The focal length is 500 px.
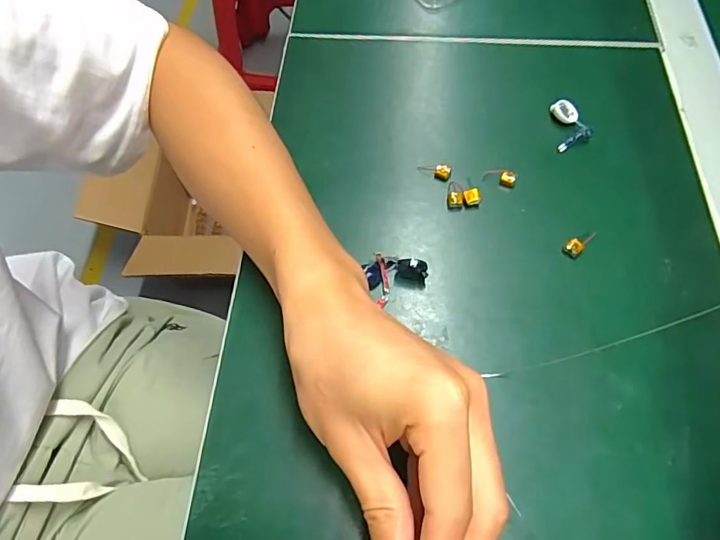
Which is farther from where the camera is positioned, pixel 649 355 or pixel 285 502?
pixel 649 355

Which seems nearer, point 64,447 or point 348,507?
point 348,507

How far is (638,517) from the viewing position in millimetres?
249

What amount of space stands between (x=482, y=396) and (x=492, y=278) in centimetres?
11.5

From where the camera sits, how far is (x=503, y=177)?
0.344 meters

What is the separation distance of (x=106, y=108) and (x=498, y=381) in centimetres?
28.1

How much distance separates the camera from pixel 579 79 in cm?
39.1

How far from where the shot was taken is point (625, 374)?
0.923ft

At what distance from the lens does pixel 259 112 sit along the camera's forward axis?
32.0 centimetres

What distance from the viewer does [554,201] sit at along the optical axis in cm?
34.0

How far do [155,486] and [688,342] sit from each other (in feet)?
1.315

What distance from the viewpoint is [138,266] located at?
89.3 cm

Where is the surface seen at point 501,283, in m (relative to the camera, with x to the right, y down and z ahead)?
(0.085, 0.008, 0.309)

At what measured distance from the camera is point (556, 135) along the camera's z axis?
14.35 inches

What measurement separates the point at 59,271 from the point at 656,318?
0.518m

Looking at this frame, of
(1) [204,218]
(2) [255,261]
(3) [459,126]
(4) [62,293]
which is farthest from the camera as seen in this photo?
(1) [204,218]

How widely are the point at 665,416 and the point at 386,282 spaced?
16.5 centimetres

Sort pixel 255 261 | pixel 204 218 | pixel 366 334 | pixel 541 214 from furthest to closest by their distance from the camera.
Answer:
pixel 204 218, pixel 541 214, pixel 255 261, pixel 366 334

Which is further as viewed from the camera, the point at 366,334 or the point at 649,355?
the point at 649,355

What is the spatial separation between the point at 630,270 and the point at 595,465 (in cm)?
12.2

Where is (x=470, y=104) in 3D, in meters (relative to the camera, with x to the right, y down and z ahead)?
(0.082, -0.124, 0.382)

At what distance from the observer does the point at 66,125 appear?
286mm

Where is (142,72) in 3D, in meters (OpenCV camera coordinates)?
(-0.133, -0.121, 0.302)
